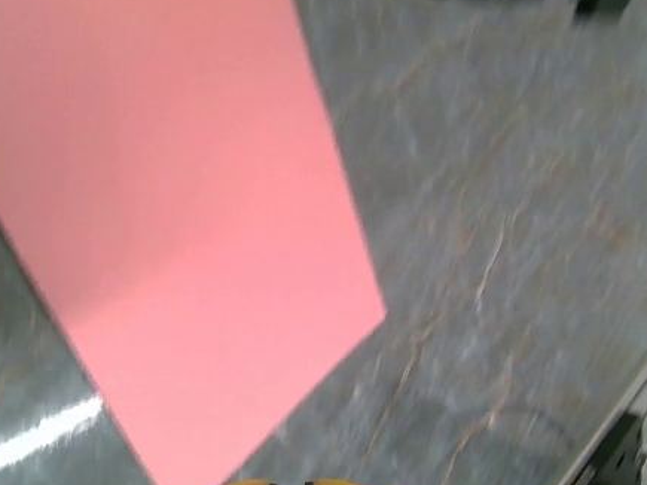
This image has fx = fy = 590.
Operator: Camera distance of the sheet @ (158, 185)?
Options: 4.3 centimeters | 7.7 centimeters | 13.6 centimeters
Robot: 13.6 centimeters
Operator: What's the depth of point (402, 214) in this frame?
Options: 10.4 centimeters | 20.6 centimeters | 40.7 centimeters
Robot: 20.6 centimeters
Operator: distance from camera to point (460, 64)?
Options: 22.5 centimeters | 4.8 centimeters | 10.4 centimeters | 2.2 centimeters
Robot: 22.5 centimeters
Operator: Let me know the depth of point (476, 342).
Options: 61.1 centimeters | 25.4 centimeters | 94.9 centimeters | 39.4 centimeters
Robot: 25.4 centimeters
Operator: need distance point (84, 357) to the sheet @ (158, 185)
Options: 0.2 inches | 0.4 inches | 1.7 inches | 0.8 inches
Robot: 1.7 inches
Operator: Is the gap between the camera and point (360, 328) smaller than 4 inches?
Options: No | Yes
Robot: No
